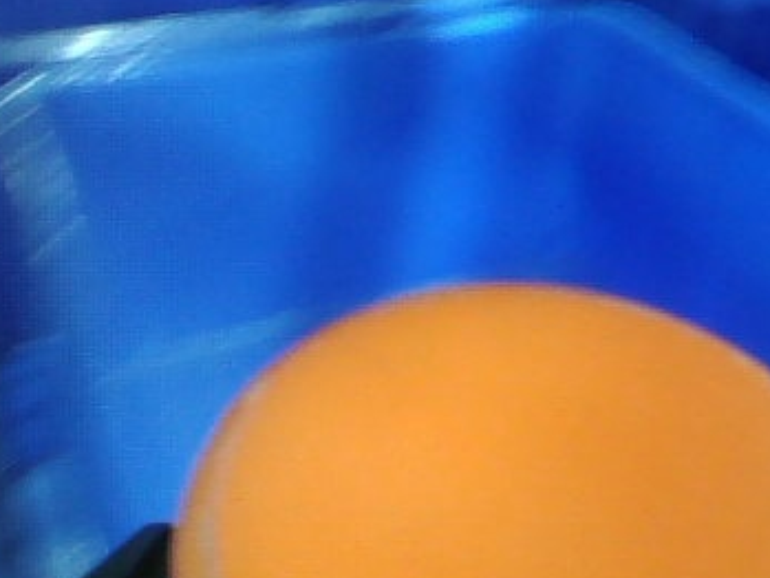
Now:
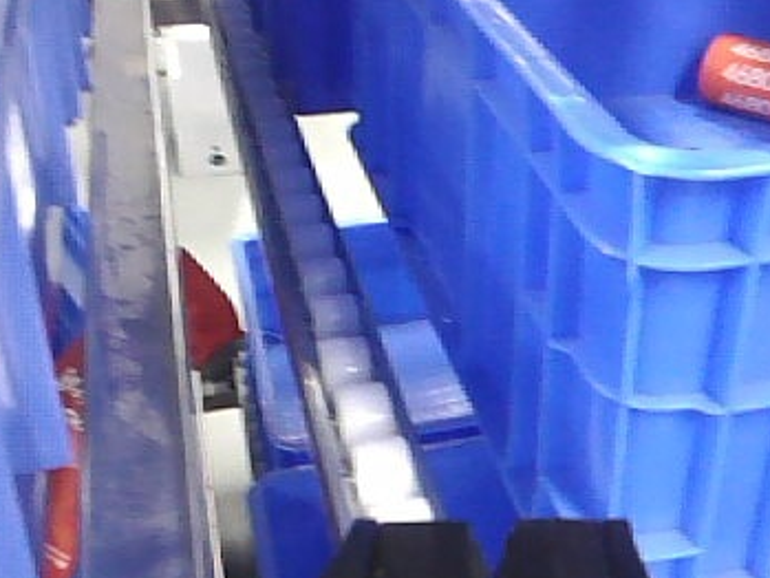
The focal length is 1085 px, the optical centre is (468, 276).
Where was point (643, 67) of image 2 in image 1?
[413, 263]
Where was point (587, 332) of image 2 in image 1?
out of view
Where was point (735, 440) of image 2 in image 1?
out of view
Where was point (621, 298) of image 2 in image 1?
out of view
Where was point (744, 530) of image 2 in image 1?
out of view
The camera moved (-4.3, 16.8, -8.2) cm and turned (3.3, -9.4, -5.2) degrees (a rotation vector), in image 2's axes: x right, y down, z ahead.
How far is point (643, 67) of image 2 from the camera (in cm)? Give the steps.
Same point in image 1: (413, 263)
Lens distortion: small
With the camera's turn undone = (413, 263) rotated by (-3.3, 9.4, 5.2) degrees = (590, 329)
Disparity in y = 329 - 67 = 262 px
Pixels from centre = 329 - 276 = 53 px
Depth = (focal length * move down - pixels from centre * move ahead) / disparity = (1085 * 16.8 - 53 * (-8.2)) / 262 = (18228 - (-434.6)) / 262 = 18662.6 / 262 = 71.2 cm
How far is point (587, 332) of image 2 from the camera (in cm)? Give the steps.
Same point in image 1: out of view, so can't triangulate
Estimated depth ~ 31.5 cm
